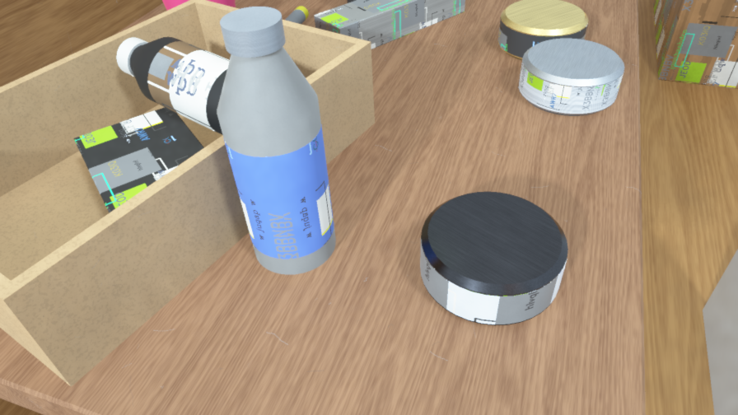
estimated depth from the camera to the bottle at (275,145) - 11.2 in
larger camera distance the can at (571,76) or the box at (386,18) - the box
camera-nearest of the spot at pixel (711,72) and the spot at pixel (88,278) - the spot at pixel (88,278)
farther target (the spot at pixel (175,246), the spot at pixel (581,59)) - the spot at pixel (581,59)
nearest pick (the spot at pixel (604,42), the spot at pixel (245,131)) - the spot at pixel (245,131)
